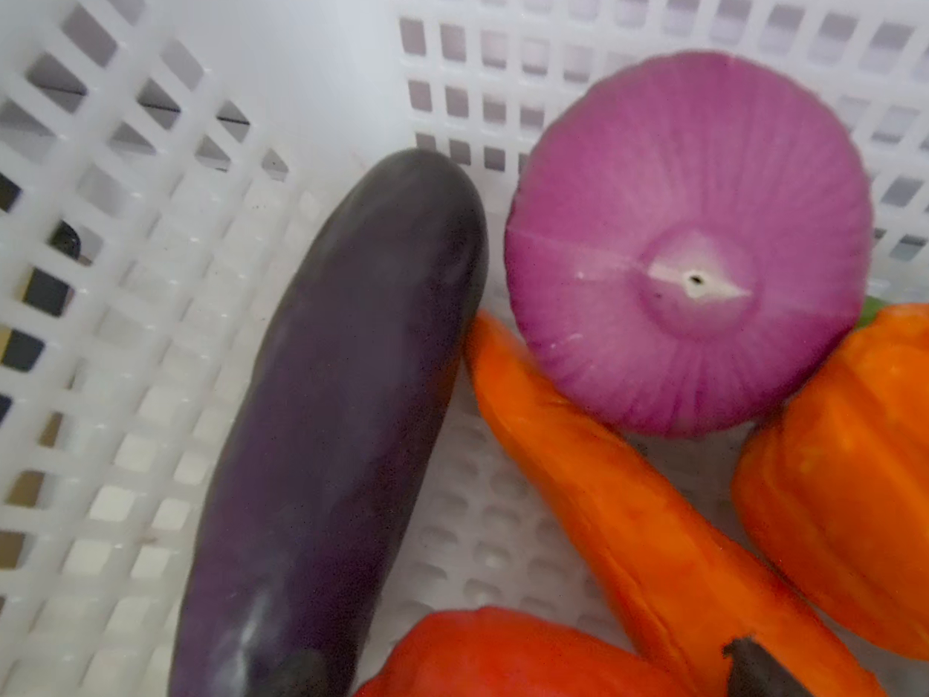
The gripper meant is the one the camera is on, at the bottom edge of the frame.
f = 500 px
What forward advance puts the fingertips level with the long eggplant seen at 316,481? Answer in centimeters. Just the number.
2.5
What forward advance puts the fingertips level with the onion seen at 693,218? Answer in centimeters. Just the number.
2.7
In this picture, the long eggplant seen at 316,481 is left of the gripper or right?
left
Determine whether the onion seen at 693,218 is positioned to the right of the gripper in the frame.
Yes
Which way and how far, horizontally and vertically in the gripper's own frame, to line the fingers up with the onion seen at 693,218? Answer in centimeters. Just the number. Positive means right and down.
3.1, -7.3
